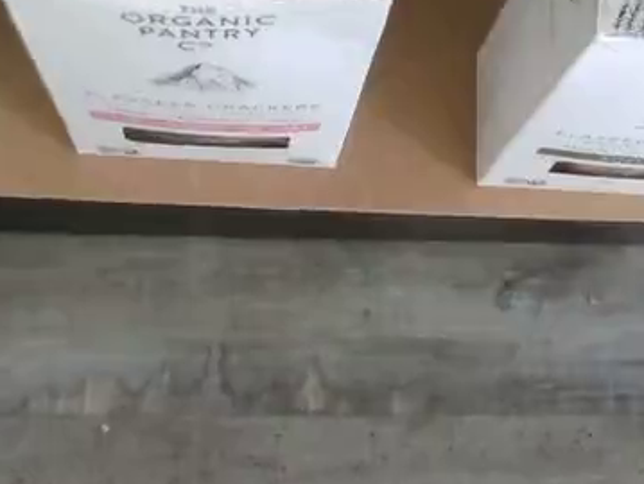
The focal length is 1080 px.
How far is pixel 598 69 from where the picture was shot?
36.9 centimetres

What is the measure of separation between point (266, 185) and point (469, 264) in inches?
5.28

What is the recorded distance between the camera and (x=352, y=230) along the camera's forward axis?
565 millimetres

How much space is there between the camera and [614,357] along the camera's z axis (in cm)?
58.0

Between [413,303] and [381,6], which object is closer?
[381,6]

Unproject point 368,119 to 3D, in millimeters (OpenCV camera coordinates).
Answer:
(22, -58, 524)

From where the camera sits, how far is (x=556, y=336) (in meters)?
0.580

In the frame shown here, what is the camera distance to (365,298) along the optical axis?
0.575 m

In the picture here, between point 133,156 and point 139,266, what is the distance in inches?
3.24

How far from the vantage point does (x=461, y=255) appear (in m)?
0.586

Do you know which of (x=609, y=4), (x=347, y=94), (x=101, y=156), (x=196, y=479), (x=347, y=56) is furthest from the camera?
(x=196, y=479)

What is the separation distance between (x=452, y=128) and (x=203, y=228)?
0.136 m

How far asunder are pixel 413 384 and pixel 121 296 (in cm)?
16.0

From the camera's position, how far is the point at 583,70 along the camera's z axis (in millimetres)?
370

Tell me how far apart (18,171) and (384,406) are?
216mm

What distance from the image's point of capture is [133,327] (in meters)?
0.559

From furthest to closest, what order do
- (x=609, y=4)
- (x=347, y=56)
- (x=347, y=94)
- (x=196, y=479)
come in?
1. (x=196, y=479)
2. (x=347, y=94)
3. (x=347, y=56)
4. (x=609, y=4)

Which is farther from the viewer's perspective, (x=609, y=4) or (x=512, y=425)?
(x=512, y=425)

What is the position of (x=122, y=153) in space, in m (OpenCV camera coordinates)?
(-0.091, -0.040, 0.502)

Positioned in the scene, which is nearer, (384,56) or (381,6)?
(381,6)

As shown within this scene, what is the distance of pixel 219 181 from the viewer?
20.08 inches

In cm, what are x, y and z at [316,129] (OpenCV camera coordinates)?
(-0.2, -4.7, 45.9)

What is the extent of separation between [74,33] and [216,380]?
0.777 feet
